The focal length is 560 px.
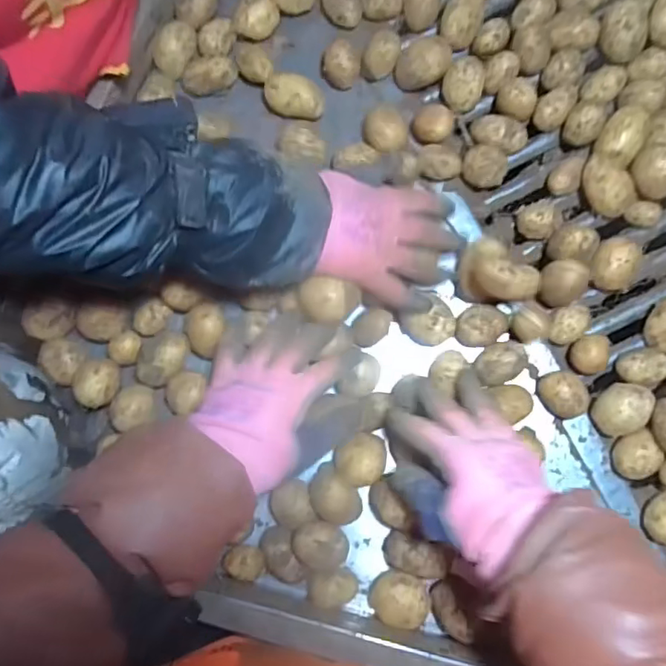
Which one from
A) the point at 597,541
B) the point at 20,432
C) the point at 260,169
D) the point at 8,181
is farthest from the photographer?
the point at 20,432

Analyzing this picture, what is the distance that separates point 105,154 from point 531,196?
0.407 meters

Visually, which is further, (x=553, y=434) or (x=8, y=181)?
(x=553, y=434)

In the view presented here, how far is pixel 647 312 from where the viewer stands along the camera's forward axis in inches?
20.40

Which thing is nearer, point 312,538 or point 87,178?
point 87,178

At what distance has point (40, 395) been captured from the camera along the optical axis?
0.705 m

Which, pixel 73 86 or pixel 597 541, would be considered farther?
pixel 73 86

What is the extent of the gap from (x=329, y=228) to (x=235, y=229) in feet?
0.289

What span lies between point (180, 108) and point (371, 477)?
0.332 m

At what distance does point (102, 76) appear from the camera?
520 millimetres

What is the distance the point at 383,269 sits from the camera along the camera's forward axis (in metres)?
0.476

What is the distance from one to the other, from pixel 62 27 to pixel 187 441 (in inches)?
13.82

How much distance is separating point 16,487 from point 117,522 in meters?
0.381

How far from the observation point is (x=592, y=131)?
518mm

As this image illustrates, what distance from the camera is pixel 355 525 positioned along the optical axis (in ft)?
1.672

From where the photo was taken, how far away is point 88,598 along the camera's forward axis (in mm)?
311

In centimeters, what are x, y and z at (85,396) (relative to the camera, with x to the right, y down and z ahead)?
(-21.6, 5.5, 48.5)

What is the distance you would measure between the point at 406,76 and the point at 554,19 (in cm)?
14.9

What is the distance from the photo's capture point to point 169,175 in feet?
1.200

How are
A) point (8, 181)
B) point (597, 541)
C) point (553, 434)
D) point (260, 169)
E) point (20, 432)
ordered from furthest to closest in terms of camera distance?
point (20, 432)
point (553, 434)
point (260, 169)
point (597, 541)
point (8, 181)

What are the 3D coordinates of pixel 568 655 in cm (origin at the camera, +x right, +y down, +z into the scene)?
(13.4, 18.4, 31.7)

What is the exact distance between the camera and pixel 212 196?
0.384 metres

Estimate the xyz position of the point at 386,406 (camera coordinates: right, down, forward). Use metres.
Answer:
(0.048, 0.067, 0.502)
